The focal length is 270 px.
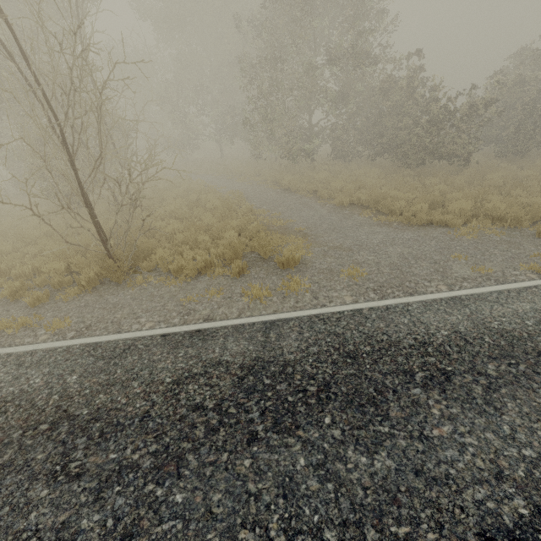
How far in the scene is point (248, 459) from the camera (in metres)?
2.76

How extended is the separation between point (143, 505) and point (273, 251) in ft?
18.7

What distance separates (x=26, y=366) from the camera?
14.1 ft

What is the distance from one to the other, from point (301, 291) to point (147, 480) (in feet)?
13.3

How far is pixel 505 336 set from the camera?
4.02 metres

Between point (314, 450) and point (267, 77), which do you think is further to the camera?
point (267, 77)

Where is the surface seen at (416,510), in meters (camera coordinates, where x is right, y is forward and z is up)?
(1.24, 2.30, -2.04)

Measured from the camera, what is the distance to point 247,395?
3.46 metres

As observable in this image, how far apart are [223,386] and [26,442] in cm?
228

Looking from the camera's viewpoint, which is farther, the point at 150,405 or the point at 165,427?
the point at 150,405

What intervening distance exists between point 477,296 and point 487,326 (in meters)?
0.98

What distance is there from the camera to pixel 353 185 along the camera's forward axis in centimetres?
1320

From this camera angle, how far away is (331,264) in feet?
22.7

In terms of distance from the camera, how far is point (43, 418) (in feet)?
11.1

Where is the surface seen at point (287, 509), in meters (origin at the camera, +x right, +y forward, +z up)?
(0.15, 2.38, -2.10)

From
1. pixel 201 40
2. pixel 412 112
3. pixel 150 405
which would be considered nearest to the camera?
pixel 150 405

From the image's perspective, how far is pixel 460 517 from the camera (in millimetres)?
2236

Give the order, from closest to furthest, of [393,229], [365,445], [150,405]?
1. [365,445]
2. [150,405]
3. [393,229]

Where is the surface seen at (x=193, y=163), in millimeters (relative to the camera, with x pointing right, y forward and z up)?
(-7472, 26422, 10445)

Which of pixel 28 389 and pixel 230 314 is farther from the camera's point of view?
pixel 230 314

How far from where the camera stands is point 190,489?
2566 mm

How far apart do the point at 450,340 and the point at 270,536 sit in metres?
3.44

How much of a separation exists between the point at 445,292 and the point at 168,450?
5.30 m
